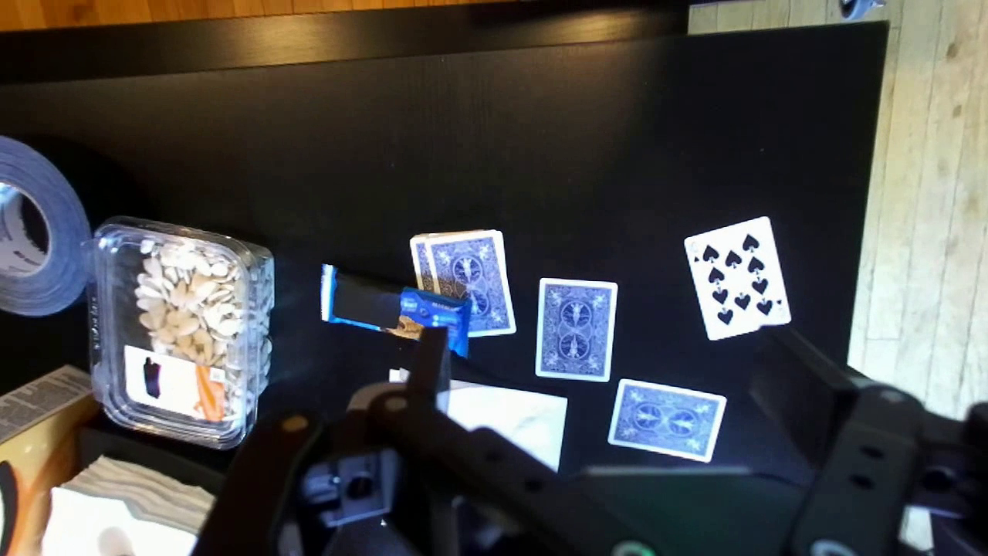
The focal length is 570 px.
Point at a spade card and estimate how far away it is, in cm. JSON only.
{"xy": [738, 278], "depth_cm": 44.8}
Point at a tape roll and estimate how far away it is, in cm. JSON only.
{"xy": [57, 232], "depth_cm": 47.8}
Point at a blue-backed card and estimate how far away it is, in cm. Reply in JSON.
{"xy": [576, 330], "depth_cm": 48.2}
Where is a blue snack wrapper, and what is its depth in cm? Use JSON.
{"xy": [436, 309], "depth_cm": 47.9}
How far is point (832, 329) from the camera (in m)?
0.446
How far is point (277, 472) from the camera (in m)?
0.094
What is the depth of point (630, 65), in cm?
42.2
